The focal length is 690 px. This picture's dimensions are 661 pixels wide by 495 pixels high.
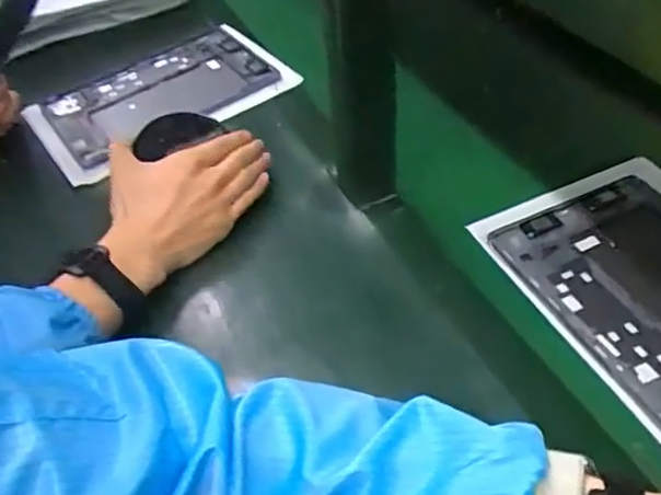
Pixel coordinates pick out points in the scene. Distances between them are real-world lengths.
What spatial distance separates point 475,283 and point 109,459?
33.7 centimetres

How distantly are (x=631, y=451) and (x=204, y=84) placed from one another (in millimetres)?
630

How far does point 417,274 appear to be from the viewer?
0.596m

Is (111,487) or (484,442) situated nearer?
(111,487)

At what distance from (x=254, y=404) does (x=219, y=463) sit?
0.160ft

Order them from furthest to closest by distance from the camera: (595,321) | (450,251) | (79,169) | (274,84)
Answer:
(274,84)
(79,169)
(450,251)
(595,321)

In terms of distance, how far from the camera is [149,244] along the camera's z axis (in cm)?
60.3

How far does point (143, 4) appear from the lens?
0.965 meters

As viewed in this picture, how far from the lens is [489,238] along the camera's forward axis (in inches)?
24.19

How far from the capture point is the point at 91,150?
30.37 inches

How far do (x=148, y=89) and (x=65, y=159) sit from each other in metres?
0.156

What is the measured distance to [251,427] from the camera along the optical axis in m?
0.409

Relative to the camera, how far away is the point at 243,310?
0.599 m

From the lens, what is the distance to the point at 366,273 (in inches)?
24.07

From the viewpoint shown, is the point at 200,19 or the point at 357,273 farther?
the point at 200,19

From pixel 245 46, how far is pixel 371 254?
39.9 centimetres

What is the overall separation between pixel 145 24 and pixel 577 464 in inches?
34.39

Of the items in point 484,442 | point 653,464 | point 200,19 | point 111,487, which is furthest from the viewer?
point 200,19

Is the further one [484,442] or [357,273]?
[357,273]

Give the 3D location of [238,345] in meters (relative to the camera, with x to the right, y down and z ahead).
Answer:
(-0.078, 0.082, 0.576)

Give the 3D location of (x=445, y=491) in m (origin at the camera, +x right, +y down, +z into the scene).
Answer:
(0.063, 0.133, 0.375)

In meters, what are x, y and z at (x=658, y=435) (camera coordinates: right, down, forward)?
(0.222, 0.127, 0.465)

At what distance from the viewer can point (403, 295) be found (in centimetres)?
58.8
